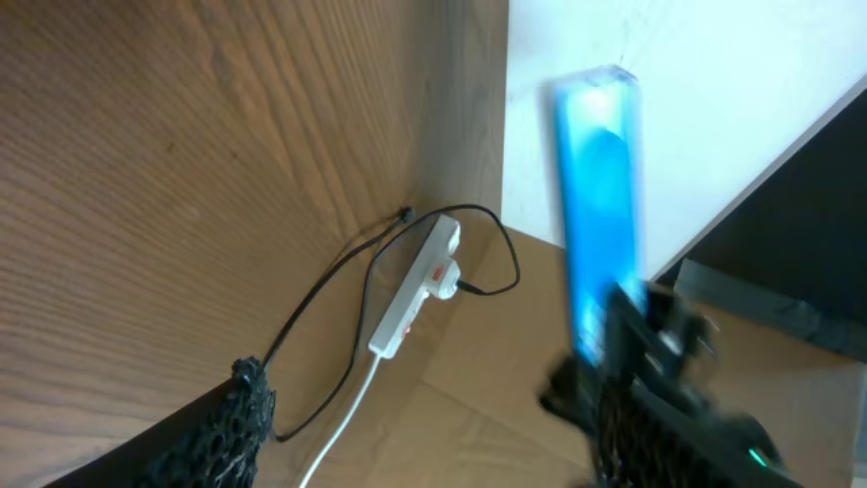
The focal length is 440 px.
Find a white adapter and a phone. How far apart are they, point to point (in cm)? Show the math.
White adapter: pixel (435, 271), depth: about 57.0 cm
Phone: pixel (594, 96), depth: about 22.3 cm
Difference in the image plane: about 13.6 cm
Depth difference = 57.0 - 22.3 = 34.7 cm
Distance = sqrt(difference in the image plane^2 + depth difference^2) = sqrt(13.6^2 + 34.7^2) = 37.3 cm
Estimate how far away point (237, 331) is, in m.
0.30
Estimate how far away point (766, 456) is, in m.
0.31
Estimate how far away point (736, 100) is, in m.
0.48
